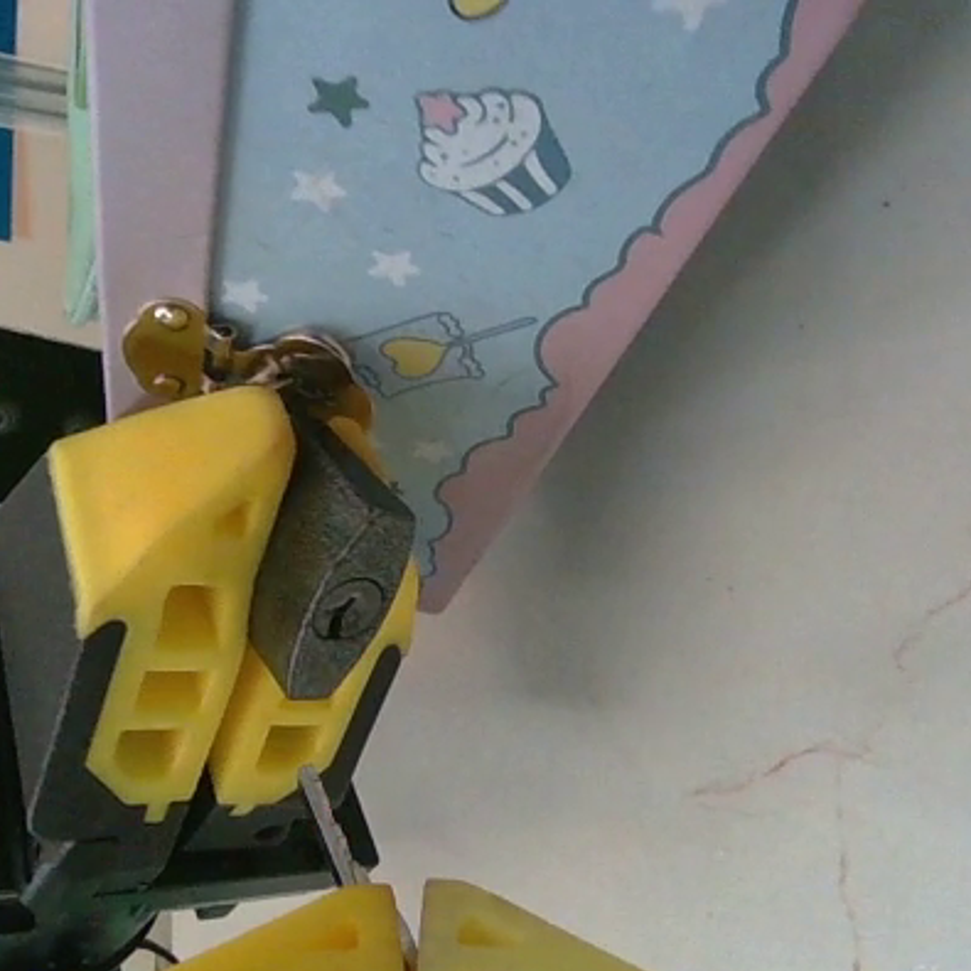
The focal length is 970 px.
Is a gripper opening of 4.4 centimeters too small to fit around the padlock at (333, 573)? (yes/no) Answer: no
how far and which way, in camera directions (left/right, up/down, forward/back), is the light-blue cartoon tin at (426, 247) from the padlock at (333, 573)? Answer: right 1.2 centimeters / up 4.3 centimeters / back 0.1 centimeters
